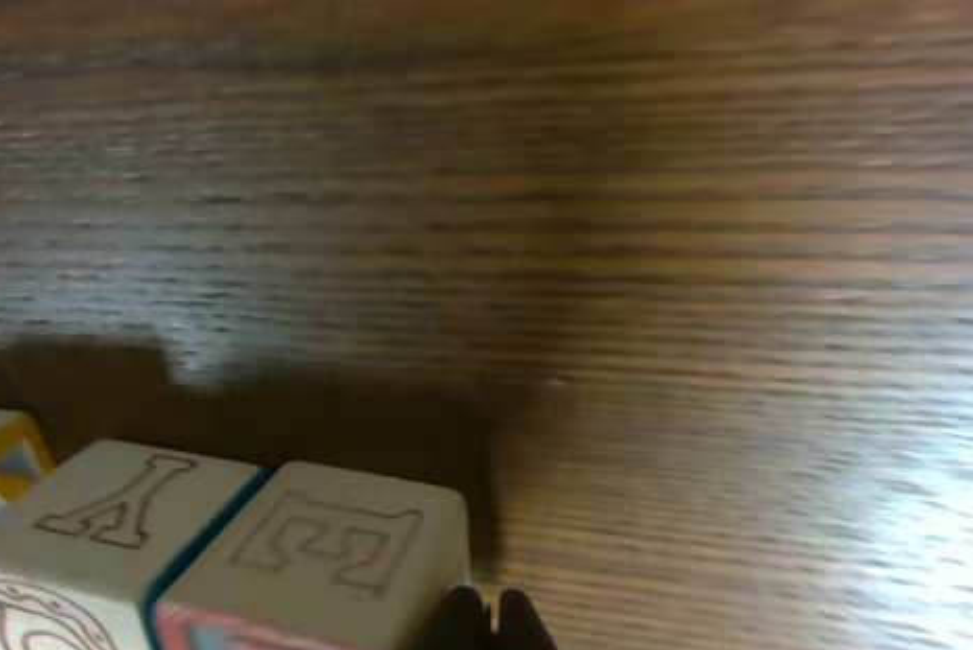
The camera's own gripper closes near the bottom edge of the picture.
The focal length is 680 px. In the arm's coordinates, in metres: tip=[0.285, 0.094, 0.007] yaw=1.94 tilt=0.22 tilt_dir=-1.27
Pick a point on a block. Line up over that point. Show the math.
Block: pixel (289, 613)
Where the gripper would land: (509, 539)
Offset right in the image ~ -0.020 m
Offset up in the image ~ 0.011 m, after correcting for the viewing angle (in raw pixels, the point is below the landing spot)
Image right, in the arm's axes = (cos(yaw), sin(yaw)) = (cos(1.94), sin(1.94)) = (-0.361, 0.933)
Image up, in the arm's axes = (-sin(yaw), cos(yaw)) = (-0.933, -0.361)
Move = offset right * image right + offset up * image up = -0.020 * (-0.361, 0.933) + 0.011 * (-0.933, -0.361) = (-0.003, -0.023) m
Target = tip + move = (0.285, 0.094) + (-0.003, -0.023) = (0.282, 0.071) m
Length of the move = sqrt((-0.003)**2 + (-0.023)**2) = 0.023 m
Lined up to begin with (within 0.02 m)? 0.023 >= 0.02, so no
